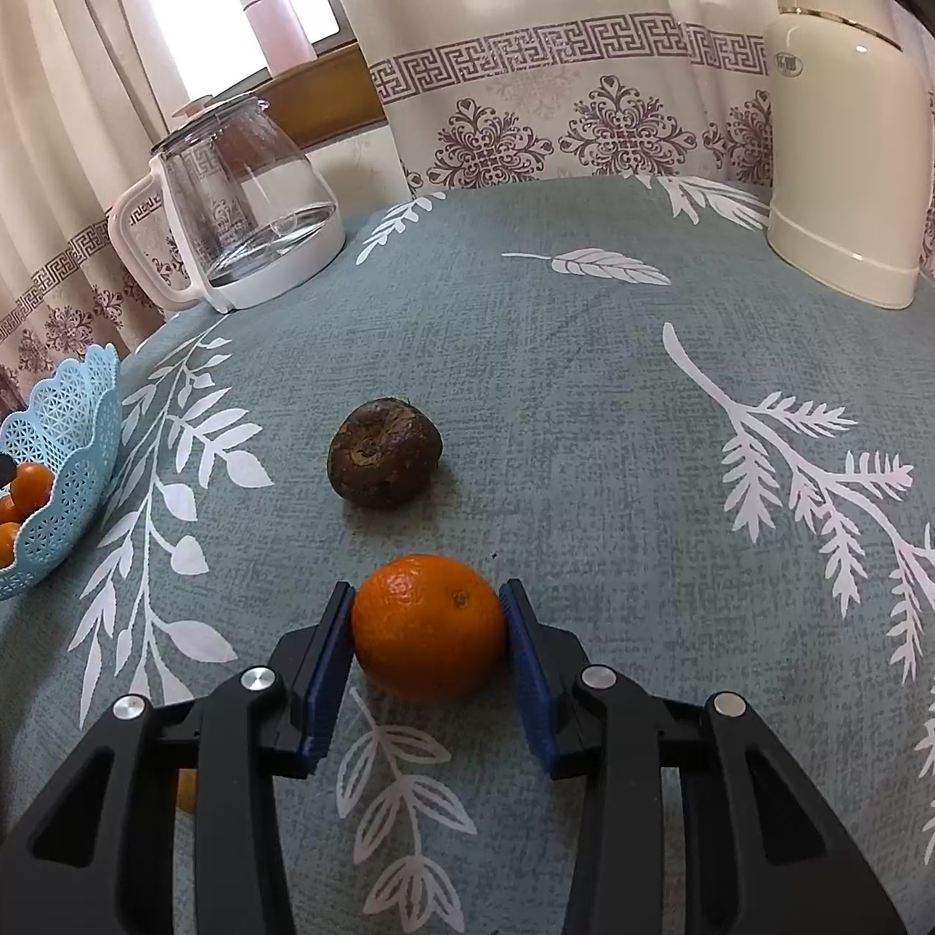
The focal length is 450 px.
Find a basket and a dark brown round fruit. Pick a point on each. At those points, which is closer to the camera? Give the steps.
Basket: pixel (67, 431), depth ≈ 27.9 cm
Dark brown round fruit: pixel (386, 450), depth ≈ 15.3 cm
Comparison: 15.3 < 27.9
Closer: dark brown round fruit
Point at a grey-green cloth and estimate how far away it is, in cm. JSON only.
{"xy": [745, 476], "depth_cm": 12.2}
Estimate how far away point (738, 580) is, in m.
0.10
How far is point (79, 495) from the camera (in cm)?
18.3
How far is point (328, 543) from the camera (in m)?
0.16
